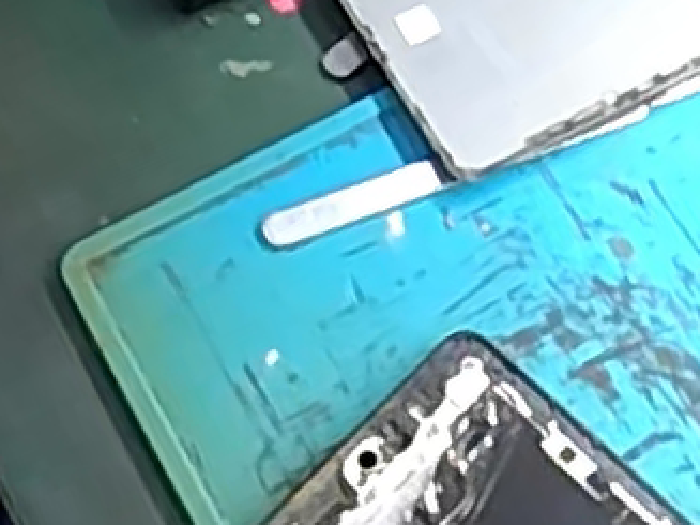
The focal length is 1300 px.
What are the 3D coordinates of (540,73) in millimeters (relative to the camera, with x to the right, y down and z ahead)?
(47, -46, 312)

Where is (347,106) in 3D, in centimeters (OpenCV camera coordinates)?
(0.0, -3.8, 31.5)

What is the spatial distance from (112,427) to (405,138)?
0.310 feet

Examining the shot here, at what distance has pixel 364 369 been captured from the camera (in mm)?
291

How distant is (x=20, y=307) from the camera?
303mm

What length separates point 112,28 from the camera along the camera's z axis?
0.325m

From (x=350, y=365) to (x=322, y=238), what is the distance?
0.100 feet

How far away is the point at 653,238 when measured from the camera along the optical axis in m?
0.304

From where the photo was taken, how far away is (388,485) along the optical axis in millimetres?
273

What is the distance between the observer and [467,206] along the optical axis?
0.304 metres

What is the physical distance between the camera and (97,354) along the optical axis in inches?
11.53

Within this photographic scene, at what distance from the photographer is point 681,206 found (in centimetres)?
30.8

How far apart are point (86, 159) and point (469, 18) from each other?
0.324ft

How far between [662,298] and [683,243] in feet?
0.051

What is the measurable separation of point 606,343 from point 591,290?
1.3cm

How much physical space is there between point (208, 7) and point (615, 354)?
0.430 feet

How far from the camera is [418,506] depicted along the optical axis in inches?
10.64

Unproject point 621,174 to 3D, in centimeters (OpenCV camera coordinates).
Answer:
(6.6, -2.1, 30.8)

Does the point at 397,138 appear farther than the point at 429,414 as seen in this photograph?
Yes
